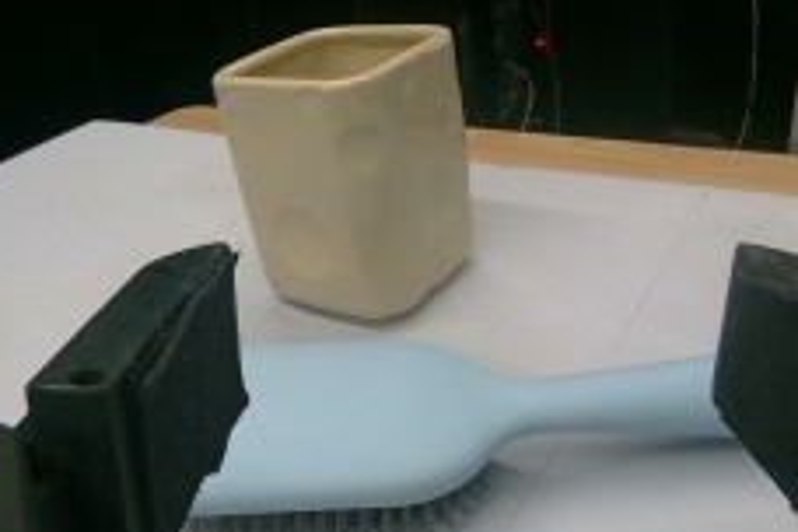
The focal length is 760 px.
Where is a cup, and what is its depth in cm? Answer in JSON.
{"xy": [341, 103], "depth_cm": 27.0}
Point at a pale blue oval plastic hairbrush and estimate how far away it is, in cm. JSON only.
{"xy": [376, 425], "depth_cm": 21.3}
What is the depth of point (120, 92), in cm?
126.6
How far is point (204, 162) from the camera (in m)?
0.528
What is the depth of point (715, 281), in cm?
31.9
